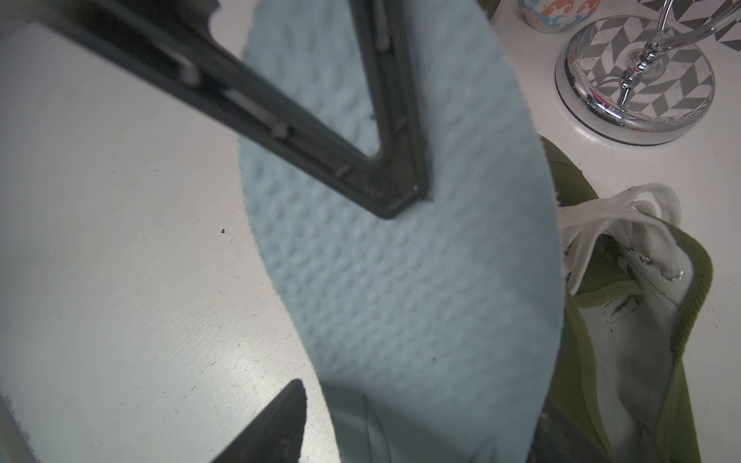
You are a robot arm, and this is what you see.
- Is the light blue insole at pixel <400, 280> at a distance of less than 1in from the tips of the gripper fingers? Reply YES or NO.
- NO.
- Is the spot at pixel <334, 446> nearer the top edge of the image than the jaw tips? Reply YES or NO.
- NO.
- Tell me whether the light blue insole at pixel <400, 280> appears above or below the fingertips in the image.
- Above.
